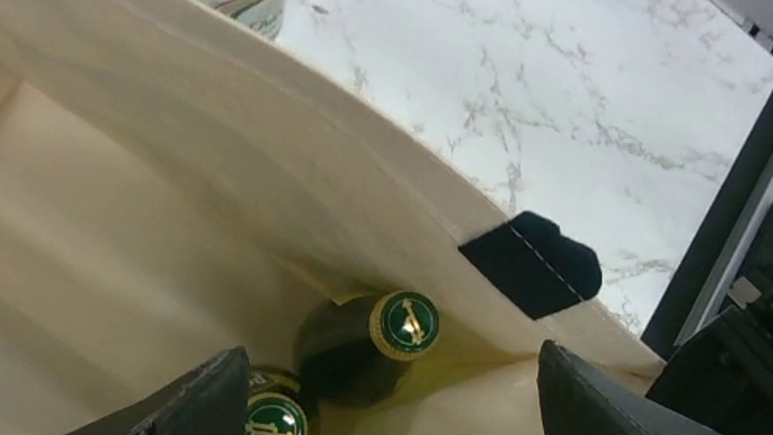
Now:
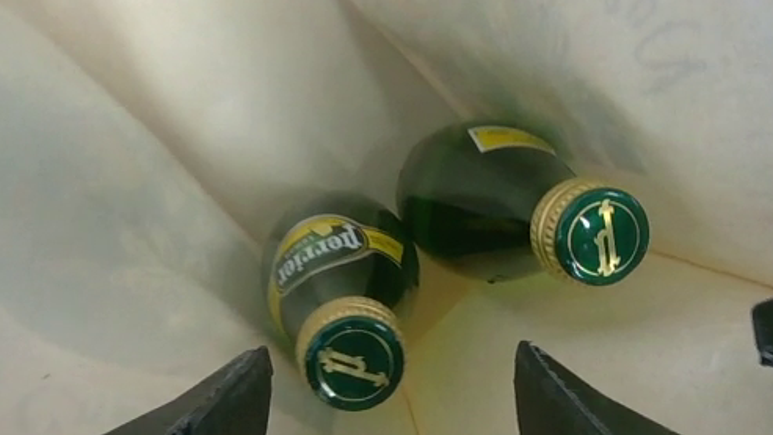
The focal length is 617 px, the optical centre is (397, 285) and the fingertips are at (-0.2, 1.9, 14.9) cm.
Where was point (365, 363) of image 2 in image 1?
[277, 427]
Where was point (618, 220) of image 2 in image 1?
[416, 309]
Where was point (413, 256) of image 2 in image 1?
[311, 397]
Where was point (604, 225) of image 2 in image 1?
[408, 313]
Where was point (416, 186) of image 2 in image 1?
[304, 347]
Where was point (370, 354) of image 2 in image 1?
[280, 420]
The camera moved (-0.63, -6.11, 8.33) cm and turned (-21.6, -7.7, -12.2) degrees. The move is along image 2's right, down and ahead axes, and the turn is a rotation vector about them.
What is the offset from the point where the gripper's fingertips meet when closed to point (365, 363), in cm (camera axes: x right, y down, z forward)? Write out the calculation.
Same point in image 1: (277, 427)
Lens distortion: small
With the camera's turn undone = (277, 427) rotated by (21.6, 7.7, 12.2) degrees = (360, 173)
Parallax in y = 173 − 363 = -190 px
Pixels from centre = 173 − 285 = -112 px
Depth = (focal length × move down − pixels from centre × move ahead) / parallax = (617 × (-6.11) − (-112) × 8.33) / (-190) = (-3769.87 − (-932.96)) / (-190) = -2836.91 / (-190) = 14.9 cm
Right of the camera = (x − centre x) × depth / focal length = (365 − 397) × 14.9 / 617 = -0.8 cm
Down from the camera = (y − centre y) × depth / focal length = (363 − 285) × 14.9 / 617 = 1.9 cm
From the fingertips = (right, down, depth) − fingertips = (-0.8, 1.9, 14.9) − (-0.2, 1.9, 14.9) = (-0.6, 0.0, 0.0) cm
Between the fingers? yes
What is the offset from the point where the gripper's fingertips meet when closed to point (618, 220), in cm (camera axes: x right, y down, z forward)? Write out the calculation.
Same point in image 1: (416, 309)
Lens distortion: small
With the camera's turn undone = (416, 309) rotated by (21.6, 7.7, 12.2) degrees = (524, 82)
Parallax in y = 82 − 220 = -138 px
Pixels from centre = 82 − 285 = -203 px
Depth = (focal length × move down − pixels from centre × move ahead) / parallax = (617 × (-6.11) − (-203) × 8.33) / (-138) = (-3769.87 − (-1690.99)) / (-138) = -2078.88 / (-138) = 15.1 cm
Right of the camera = (x − centre x) × depth / focal length = (618 − 397) × 15.1 / 617 = 5.4 cm
Down from the camera = (y − centre y) × depth / focal length = (220 − 285) × 15.1 / 617 = -1.6 cm
From the fingertips = (right, down, depth) − fingertips = (5.4, -1.6, 15.1) − (-0.2, 1.9, 14.9) = (5.6, -3.5, 0.2) cm
Between the fingers? no
